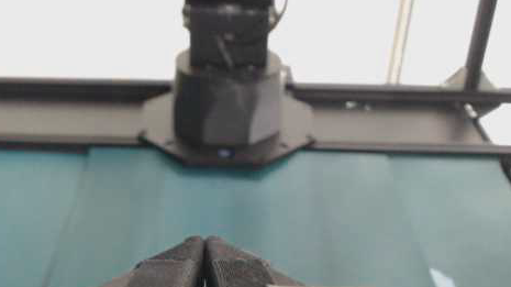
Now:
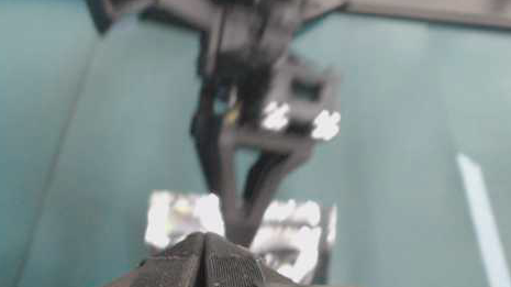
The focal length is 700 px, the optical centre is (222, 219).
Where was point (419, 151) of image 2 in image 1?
[390, 265]
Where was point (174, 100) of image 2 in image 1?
[153, 235]
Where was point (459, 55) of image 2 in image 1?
[421, 179]
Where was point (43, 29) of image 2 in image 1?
[29, 181]
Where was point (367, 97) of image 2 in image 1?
[337, 220]
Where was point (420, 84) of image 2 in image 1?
[386, 206]
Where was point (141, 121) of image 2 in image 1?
[121, 255]
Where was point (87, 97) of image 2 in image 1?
[70, 237]
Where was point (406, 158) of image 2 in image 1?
[378, 272]
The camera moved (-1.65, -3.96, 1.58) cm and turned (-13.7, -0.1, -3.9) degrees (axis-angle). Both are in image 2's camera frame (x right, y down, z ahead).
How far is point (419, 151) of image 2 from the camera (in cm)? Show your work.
Match in image 1: (390, 265)
Lens distortion: small
Without the rotation = (390, 265) rotated by (13.7, 0.1, 3.9) degrees = (395, 108)
Disparity in y = 108 − 151 = -43 px
Pixels from centre = 108 − 219 = -111 px
Depth = (focal length × move down − pixels from centre × move ahead) / disparity = (700 × (-3.96) − (-111) × 1.58) / (-43) = (-2772 − (-175.38)) / (-43) = -2596.62 / (-43) = 60.4 cm
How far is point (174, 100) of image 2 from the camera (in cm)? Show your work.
Match in image 1: (153, 235)
Lens distortion: small
Without the rotation = (153, 235) rotated by (13.7, 0.1, 3.9) degrees = (157, 60)
Disparity in y = 60 − 100 = -40 px
Pixels from centre = 60 − 219 = -159 px
Depth = (focal length × move down − pixels from centre × move ahead) / disparity = (700 × (-3.96) − (-159) × 1.58) / (-40) = (-2772 − (-251.22)) / (-40) = -2520.78 / (-40) = 63.0 cm
